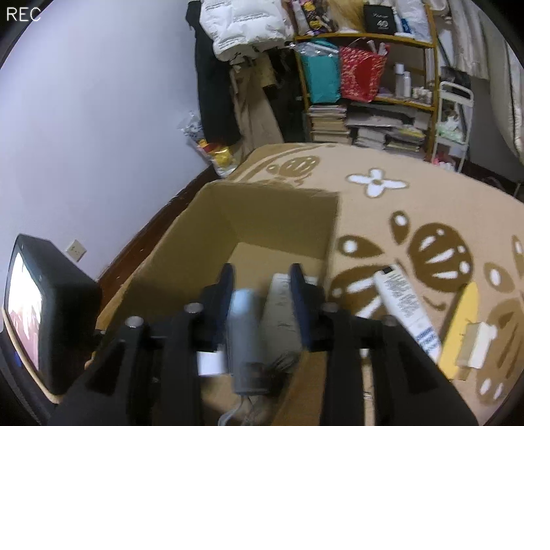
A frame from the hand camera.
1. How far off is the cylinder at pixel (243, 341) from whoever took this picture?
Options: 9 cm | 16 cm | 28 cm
16 cm
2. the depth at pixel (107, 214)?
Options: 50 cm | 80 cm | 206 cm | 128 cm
80 cm
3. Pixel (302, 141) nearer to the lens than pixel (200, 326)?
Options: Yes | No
No
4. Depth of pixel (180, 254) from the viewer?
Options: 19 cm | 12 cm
19 cm
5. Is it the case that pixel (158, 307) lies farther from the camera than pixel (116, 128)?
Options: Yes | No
No
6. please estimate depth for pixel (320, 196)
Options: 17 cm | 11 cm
17 cm
